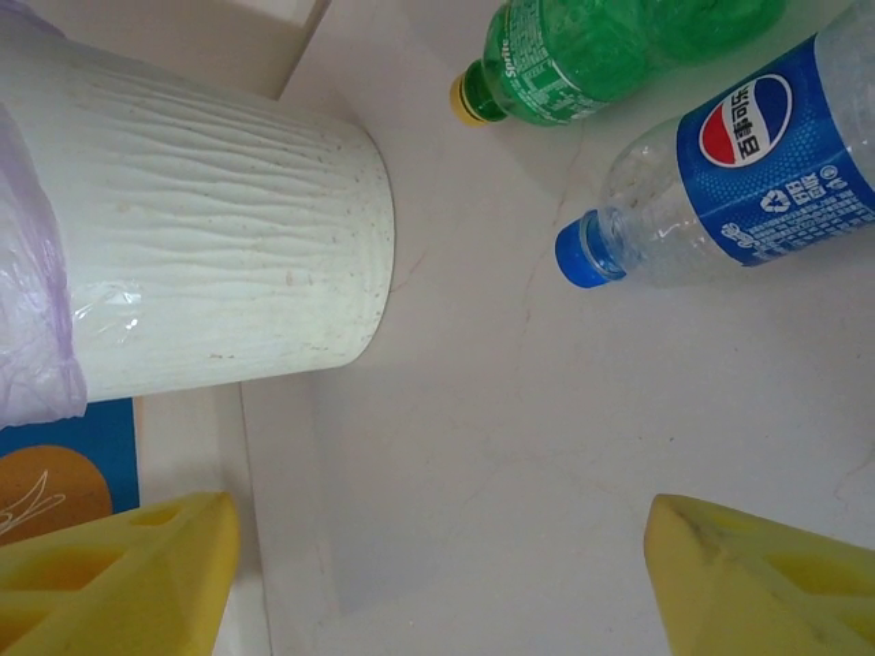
Question: With scissors working down from the picture's top, which of the blue-capped bottle at <745, 181> or the green bottle at <561, 60> do they reach first?
(a) the blue-capped bottle
(b) the green bottle
Answer: (b) the green bottle

Question: Would the green bottle at <561, 60> have to move leftward in the image to sit directly above or below the blue-capped bottle at <745, 181>?
(a) yes
(b) no
Answer: (b) no

Question: Listing them left to right as the camera sees them, which should I name first, the green bottle at <561, 60> or the blue-capped bottle at <745, 181>?
(a) the green bottle
(b) the blue-capped bottle
Answer: (a) the green bottle

